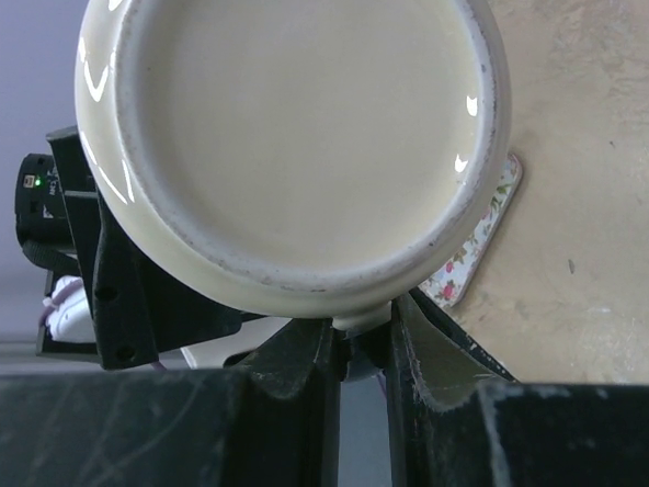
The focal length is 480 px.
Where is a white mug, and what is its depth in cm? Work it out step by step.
Position in the image: (294, 81)
Endpoints: (82, 144), (507, 144)
Size in the image = 507 - 82 = 425 px
Real size ≈ 8.6 cm
Distance from the camera = focal length × real size / size in the image = 480 × 8.6 / 425 = 9.7 cm
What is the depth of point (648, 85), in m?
0.430
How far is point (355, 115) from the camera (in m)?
0.095
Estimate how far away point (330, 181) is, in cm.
9.6
